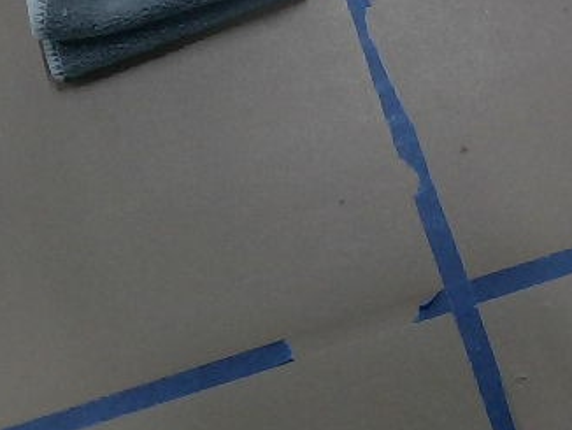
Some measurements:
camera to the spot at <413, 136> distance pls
34.1 centimeters

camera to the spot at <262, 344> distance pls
33.2 centimeters

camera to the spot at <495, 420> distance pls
31.1 centimeters

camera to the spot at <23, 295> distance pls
35.2 centimeters

